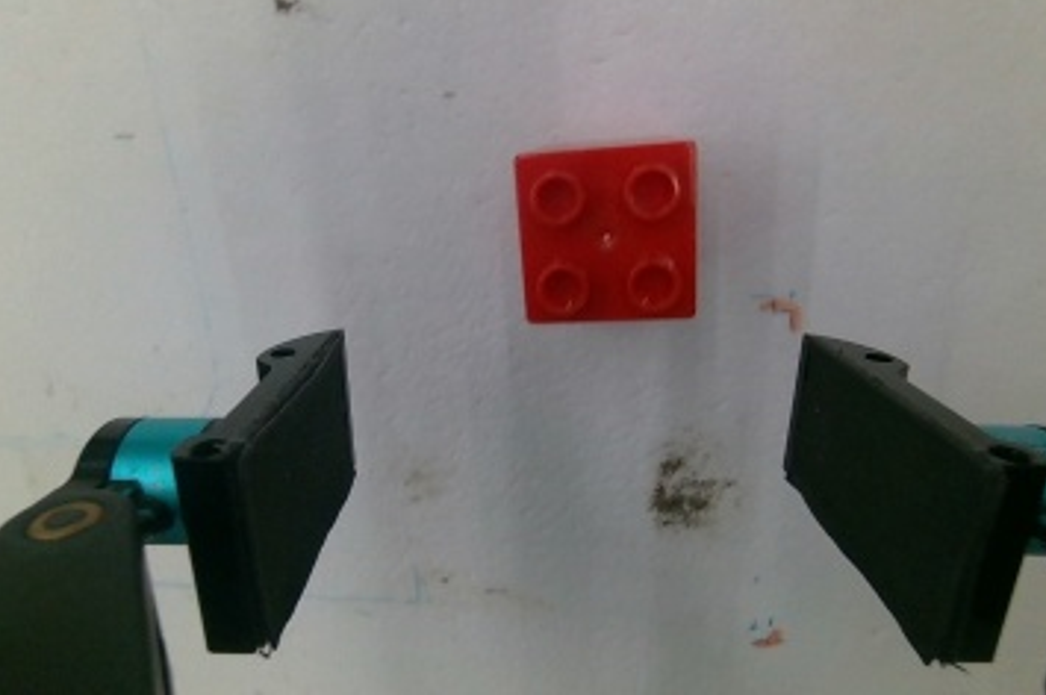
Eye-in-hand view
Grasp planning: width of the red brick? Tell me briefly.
1.2 inches

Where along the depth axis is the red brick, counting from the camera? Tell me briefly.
4.4 inches or so.

